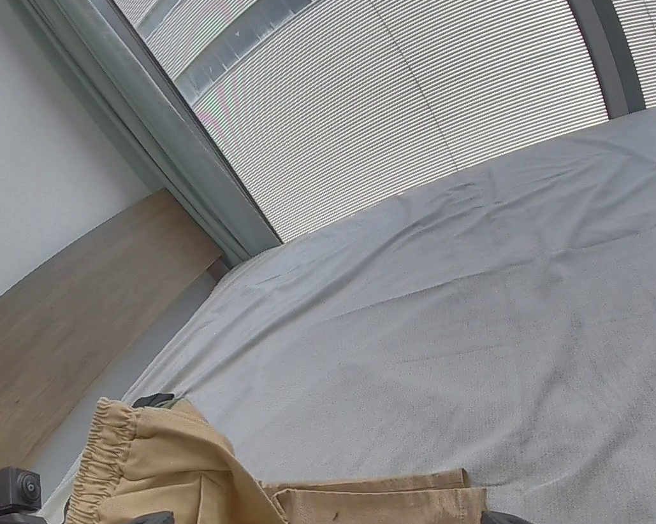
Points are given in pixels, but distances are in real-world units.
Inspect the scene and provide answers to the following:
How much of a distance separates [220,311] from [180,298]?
0.34 m

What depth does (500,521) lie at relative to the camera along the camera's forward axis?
0.215 ft

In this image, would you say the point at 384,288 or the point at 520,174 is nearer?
the point at 384,288

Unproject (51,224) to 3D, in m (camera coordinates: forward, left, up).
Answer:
(0.972, 0.955, 0.187)

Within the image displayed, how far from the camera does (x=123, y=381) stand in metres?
0.91

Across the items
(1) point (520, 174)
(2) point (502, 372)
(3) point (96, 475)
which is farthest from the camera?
(1) point (520, 174)

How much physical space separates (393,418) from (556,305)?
21.9 cm

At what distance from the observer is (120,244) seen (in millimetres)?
1105

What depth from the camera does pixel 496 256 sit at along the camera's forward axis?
0.46 metres

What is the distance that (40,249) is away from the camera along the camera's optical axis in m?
0.91

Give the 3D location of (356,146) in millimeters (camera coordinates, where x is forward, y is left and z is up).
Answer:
(1201, -99, 416)

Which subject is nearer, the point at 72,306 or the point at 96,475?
the point at 96,475

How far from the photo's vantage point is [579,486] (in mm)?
155

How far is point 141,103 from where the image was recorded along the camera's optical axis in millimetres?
1158

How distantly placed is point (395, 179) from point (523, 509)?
3.766 ft

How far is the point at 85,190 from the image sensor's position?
1.13 m

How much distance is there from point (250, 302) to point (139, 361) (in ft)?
1.55

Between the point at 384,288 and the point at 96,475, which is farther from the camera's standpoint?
the point at 384,288

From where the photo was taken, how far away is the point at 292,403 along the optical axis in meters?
0.42

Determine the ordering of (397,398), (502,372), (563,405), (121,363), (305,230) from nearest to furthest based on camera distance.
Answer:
1. (563,405)
2. (502,372)
3. (397,398)
4. (121,363)
5. (305,230)

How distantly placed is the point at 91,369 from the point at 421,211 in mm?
1045

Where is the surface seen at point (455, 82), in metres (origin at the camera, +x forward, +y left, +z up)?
(1.012, -0.400, 0.596)

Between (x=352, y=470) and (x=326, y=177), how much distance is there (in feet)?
3.72
